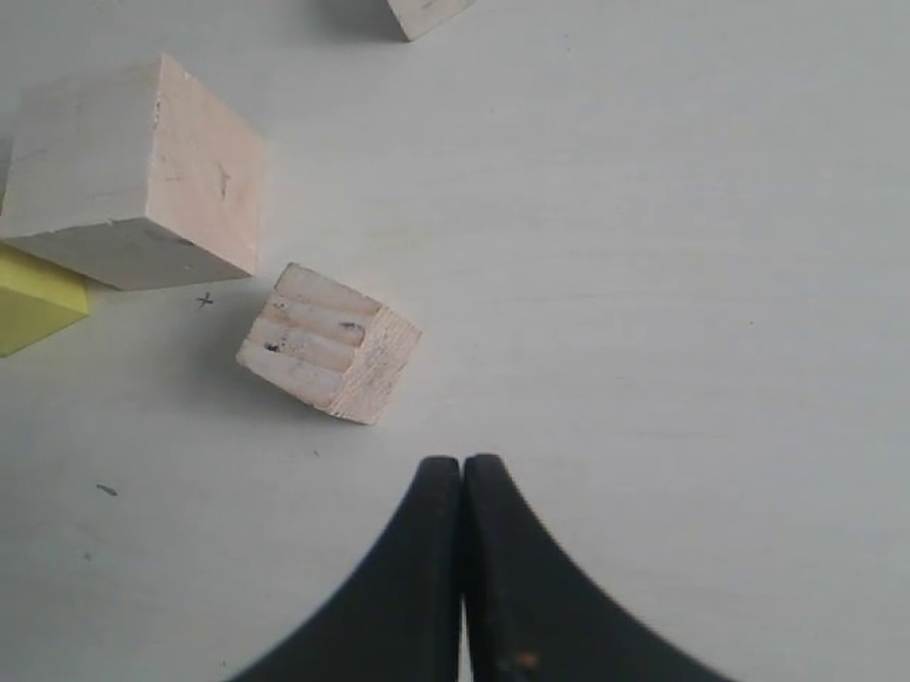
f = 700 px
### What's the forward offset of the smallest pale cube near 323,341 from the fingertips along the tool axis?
0.164m

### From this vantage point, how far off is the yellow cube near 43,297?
0.364m

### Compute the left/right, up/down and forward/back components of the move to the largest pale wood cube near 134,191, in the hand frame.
0.132m left, 0.019m up, 0.193m forward

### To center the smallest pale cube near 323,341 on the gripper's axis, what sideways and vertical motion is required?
0.053m left, 0.037m down

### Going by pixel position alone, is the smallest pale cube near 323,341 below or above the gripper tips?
above

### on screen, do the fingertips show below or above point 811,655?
above

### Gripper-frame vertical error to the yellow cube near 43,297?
0.045m down

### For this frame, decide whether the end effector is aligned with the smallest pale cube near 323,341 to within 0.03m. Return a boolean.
false

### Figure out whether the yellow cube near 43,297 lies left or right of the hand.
left

